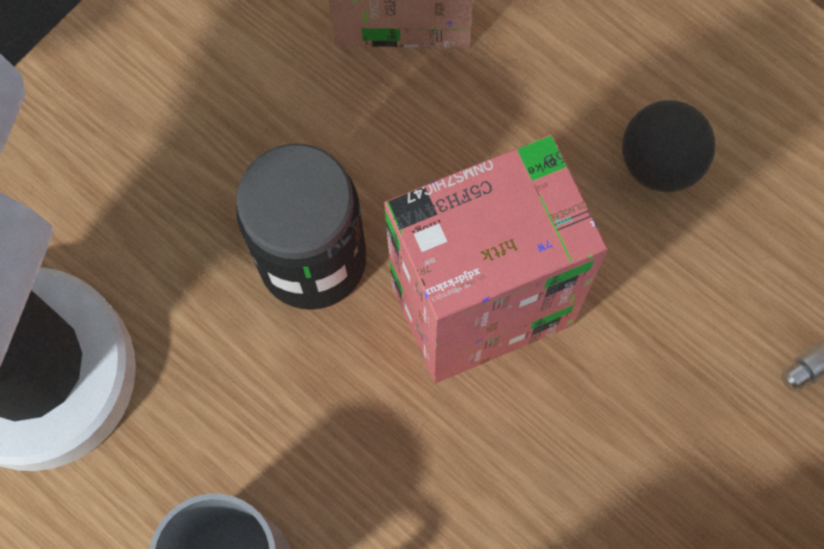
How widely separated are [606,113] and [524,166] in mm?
203

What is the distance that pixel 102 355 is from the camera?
0.77 m

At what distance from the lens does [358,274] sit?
0.80 meters

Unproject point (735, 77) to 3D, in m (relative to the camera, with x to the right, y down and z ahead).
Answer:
(0.210, -0.128, 0.854)

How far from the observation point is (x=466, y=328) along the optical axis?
0.69 meters

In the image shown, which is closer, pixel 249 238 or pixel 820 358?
pixel 249 238

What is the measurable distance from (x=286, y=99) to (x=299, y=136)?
27 millimetres

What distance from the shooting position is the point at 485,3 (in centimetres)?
87.0

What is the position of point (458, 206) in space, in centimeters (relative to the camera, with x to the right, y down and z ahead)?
(2.3, -3.4, 65.8)

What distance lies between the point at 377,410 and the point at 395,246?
140mm

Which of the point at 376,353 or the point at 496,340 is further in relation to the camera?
the point at 376,353

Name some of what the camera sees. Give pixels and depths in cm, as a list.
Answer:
- ball (669, 146): 78.3 cm
- plug (805, 368): 78.4 cm

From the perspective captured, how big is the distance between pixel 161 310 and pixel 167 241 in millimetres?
45

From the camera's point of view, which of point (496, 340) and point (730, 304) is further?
point (730, 304)

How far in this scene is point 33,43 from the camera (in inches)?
68.11

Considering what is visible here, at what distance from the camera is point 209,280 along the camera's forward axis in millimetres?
820

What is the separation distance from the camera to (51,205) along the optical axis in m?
0.83

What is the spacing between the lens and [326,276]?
0.75 metres
